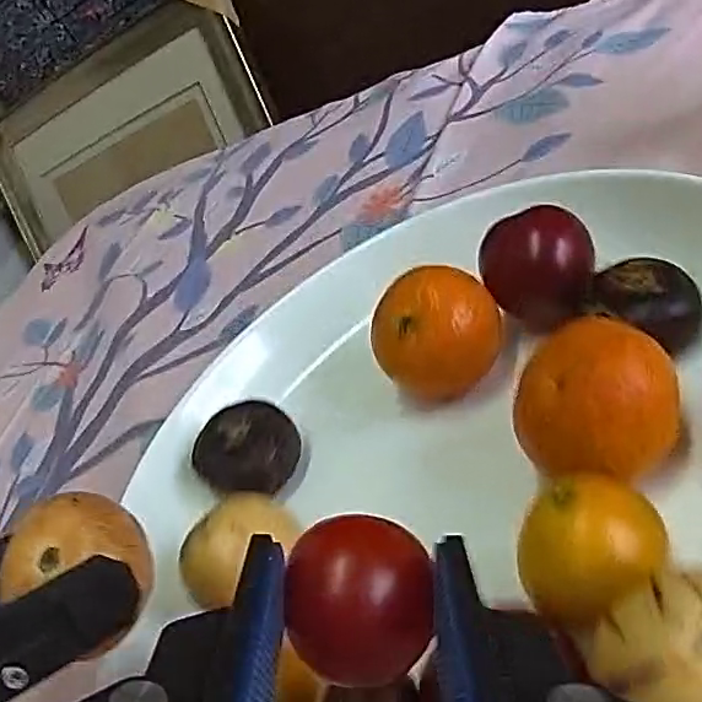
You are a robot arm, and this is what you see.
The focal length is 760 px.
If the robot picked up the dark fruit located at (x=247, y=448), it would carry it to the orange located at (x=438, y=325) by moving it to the right in the frame.
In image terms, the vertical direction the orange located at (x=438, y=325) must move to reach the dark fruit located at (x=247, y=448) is down.
